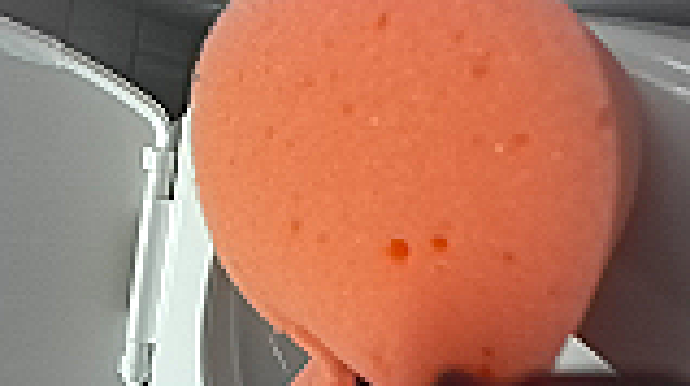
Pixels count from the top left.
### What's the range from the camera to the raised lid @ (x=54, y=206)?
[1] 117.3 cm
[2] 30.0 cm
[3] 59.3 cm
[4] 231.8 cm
[2]

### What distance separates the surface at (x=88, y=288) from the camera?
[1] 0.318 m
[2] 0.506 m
[1]

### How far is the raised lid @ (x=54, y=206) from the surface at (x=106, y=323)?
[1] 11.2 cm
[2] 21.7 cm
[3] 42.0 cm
[1]

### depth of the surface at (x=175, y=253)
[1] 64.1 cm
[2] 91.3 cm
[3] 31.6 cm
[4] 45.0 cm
[3]

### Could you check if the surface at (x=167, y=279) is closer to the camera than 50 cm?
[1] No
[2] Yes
[2]

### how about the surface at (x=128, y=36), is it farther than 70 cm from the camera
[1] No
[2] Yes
[1]

